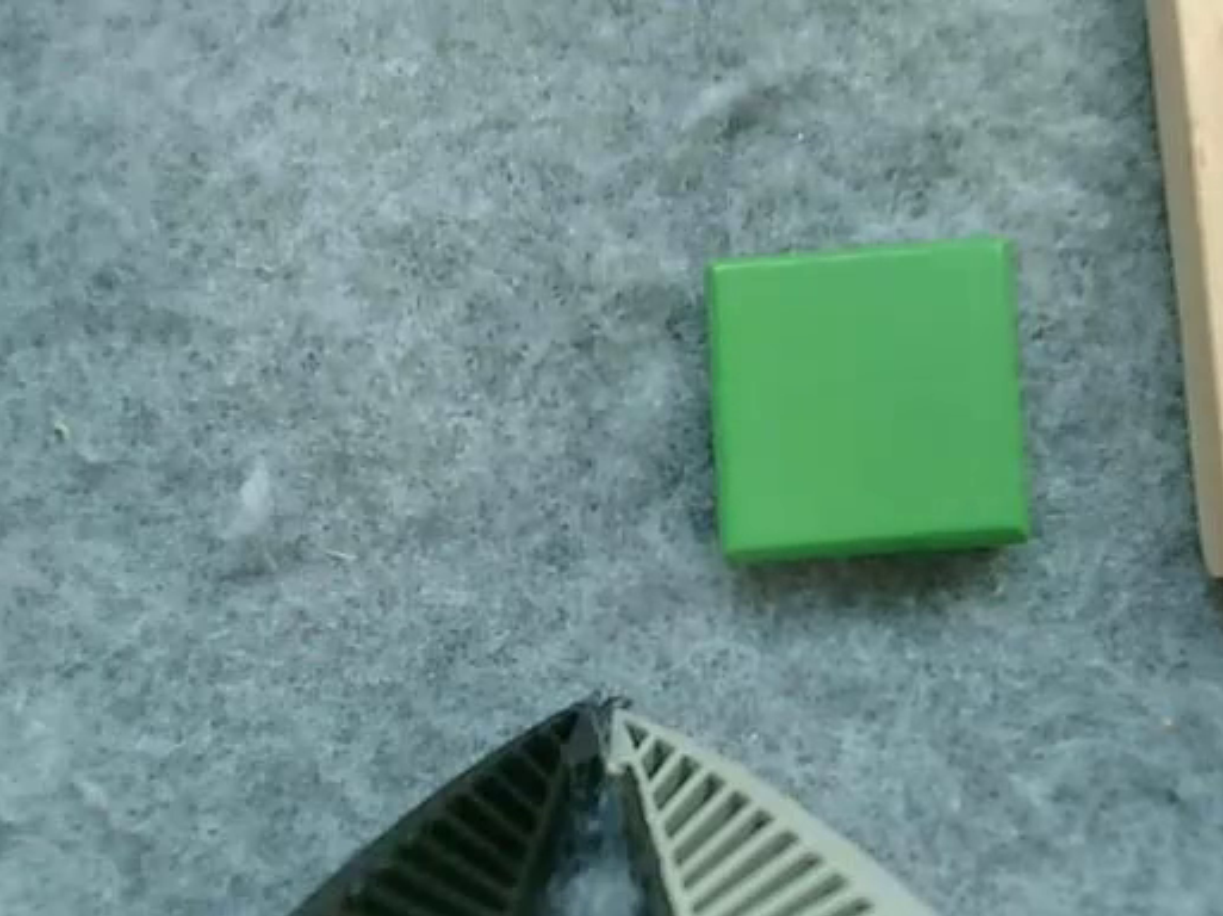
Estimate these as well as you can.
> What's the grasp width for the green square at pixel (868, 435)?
3.4 cm
